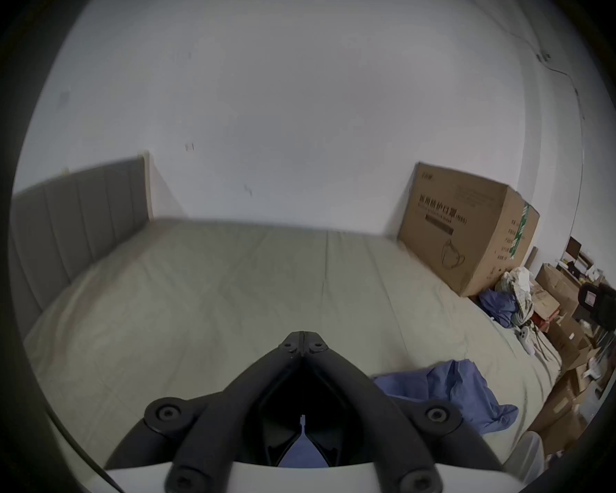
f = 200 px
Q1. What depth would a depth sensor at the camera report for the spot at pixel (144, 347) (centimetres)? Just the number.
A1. 27.8

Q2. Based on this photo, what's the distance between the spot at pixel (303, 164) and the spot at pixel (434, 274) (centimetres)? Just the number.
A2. 83.1

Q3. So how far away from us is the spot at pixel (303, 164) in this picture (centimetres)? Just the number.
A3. 93.4

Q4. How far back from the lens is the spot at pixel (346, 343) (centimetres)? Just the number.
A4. 40.9

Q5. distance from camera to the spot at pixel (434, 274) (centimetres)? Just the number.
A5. 78.7

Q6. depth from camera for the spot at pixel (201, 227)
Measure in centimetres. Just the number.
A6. 85.4

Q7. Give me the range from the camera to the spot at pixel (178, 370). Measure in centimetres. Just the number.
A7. 26.7

